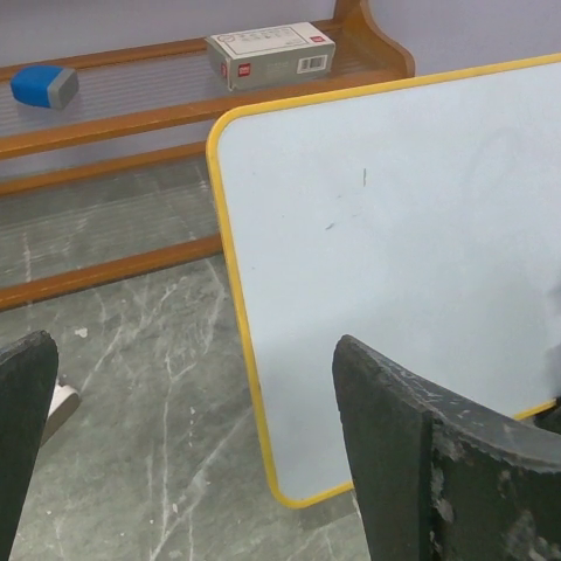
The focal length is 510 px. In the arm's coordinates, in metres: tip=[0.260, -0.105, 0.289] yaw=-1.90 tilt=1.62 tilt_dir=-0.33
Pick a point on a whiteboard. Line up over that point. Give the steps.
Whiteboard: pixel (427, 195)
Where the gripper would land: below the picture
Offset right in the picture: about 0.153 m
Offset up in the picture: about 0.187 m
Picture right, in the arm's axes = (cos(yaw), sin(yaw)) = (cos(-1.90), sin(-1.90)) = (-0.323, -0.946)
Picture up, in the arm's axes = (-sin(yaw), cos(yaw)) = (0.946, -0.323)
Move = offset right * picture right + offset up * picture up = 0.153 * (-0.323, -0.946) + 0.187 * (0.946, -0.323) = (0.127, -0.205) m
Target = tip + move = (0.260, -0.105) + (0.127, -0.205) = (0.387, -0.310) m
Length of the move = sqrt(0.127^2 + (-0.205)^2) = 0.241 m
Lined up to begin with (within 0.02 m)? 0.241 >= 0.02, so no
